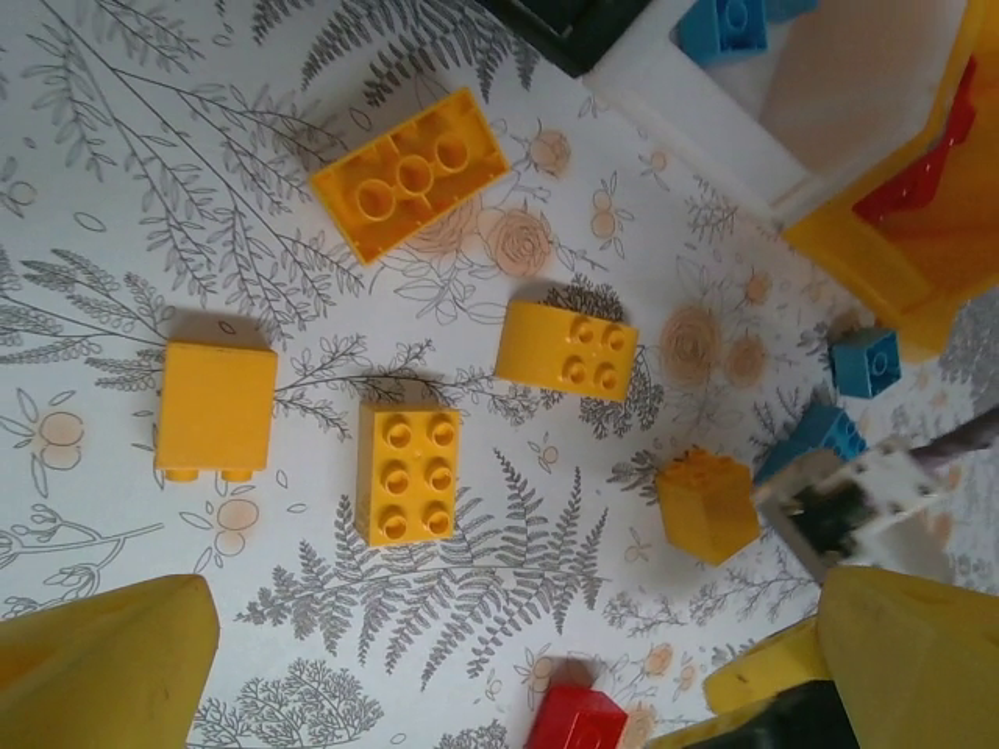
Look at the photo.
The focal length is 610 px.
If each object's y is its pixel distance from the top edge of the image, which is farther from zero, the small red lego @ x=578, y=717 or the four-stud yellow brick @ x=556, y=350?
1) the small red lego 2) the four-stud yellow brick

1

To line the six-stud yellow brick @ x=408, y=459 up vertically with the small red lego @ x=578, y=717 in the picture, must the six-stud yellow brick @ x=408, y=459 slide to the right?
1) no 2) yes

2

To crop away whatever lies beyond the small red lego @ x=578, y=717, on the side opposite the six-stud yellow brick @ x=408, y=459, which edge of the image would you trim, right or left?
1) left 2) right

2

